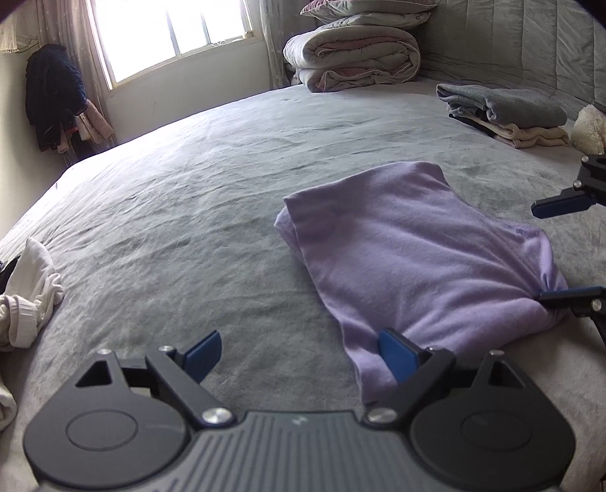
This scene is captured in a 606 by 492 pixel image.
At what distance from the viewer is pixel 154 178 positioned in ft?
1.624

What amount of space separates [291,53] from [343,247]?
1.279 metres

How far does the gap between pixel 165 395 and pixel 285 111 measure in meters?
0.830

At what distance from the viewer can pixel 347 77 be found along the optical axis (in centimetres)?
89.5

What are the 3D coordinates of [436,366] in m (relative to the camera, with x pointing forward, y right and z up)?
(0.084, 0.047, -0.034)

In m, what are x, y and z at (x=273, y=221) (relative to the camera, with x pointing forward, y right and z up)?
(0.268, -0.024, 0.042)

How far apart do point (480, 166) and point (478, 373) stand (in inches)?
12.41

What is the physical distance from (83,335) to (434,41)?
1.411 metres

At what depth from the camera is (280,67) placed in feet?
6.268

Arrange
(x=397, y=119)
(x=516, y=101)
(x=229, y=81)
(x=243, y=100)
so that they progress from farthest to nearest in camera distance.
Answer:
(x=229, y=81) → (x=243, y=100) → (x=397, y=119) → (x=516, y=101)

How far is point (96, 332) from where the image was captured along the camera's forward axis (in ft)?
0.639

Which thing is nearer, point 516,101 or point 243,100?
point 516,101

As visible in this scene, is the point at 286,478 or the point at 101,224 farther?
the point at 101,224

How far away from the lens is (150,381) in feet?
0.279

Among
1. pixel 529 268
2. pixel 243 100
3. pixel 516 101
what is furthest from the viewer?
pixel 243 100

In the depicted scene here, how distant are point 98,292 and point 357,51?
1136mm

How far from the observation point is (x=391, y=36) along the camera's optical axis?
81.3 cm

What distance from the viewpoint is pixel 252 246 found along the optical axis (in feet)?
0.806

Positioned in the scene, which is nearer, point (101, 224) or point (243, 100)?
point (101, 224)

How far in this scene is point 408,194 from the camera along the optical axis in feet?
0.681

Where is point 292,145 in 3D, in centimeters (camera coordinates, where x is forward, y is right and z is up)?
(45.4, -1.2, 20.5)

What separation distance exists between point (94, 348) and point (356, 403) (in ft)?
0.667

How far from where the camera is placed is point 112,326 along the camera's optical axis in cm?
19.7
